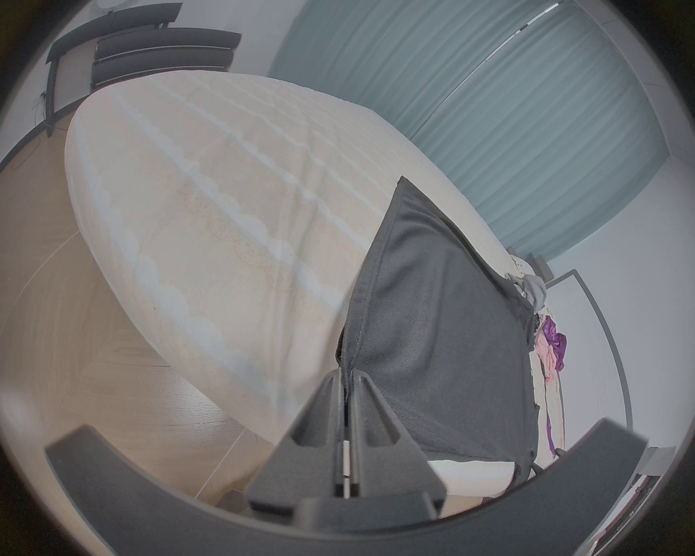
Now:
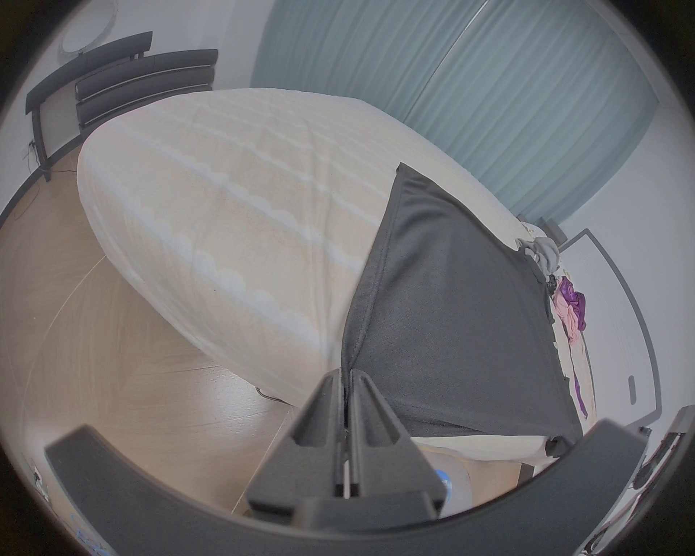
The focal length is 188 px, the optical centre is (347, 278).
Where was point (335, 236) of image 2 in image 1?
[311, 257]
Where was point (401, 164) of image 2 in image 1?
[402, 177]
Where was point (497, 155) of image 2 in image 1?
[496, 186]
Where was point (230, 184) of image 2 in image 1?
[199, 176]
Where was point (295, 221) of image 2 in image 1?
[266, 233]
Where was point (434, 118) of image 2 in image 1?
[441, 141]
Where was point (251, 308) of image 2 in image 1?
[192, 339]
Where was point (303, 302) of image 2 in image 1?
[255, 342]
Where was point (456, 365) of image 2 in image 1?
[431, 423]
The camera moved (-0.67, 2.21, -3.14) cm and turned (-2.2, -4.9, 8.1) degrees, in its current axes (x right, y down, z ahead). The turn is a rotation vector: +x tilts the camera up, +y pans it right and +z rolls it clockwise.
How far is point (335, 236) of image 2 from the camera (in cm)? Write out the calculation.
Match in image 1: (311, 257)
Lens distortion: small
With the camera's turn undone = (311, 257) rotated by (2.2, 4.9, -8.1) degrees = (324, 254)
Disparity in y = 254 − 236 = 18 px
Pixels from centre = 254 − 278 = -24 px
Depth = (focal length × move down − pixels from centre × move ahead) / disparity = (188 × 2.21 − (-24) × (-3.14)) / 18 = (415.48 − 75.36) / 18 = 340.12 / 18 = 18.9 cm
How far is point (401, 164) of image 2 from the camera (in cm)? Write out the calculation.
Match in image 1: (402, 177)
Lens distortion: too large to triangulate
Estimated depth ≈ 36.5 cm
